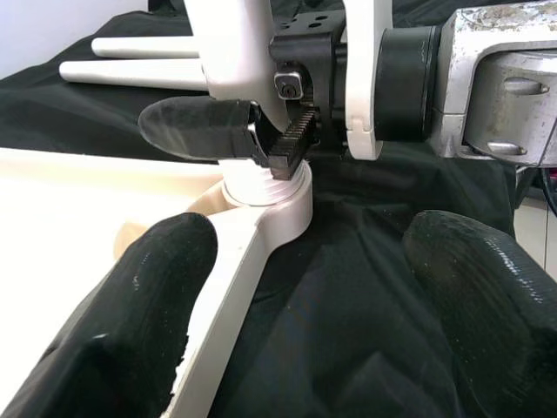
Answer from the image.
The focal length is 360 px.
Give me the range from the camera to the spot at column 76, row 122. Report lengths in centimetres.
38.2 centimetres
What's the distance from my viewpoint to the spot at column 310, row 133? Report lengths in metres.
0.154 metres
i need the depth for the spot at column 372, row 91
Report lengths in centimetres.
13.4 centimetres
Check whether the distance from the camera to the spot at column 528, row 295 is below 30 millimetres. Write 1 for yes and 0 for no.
0
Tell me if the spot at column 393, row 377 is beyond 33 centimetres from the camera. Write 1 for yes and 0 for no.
0
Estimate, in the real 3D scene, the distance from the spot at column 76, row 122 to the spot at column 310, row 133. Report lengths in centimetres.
33.0 centimetres
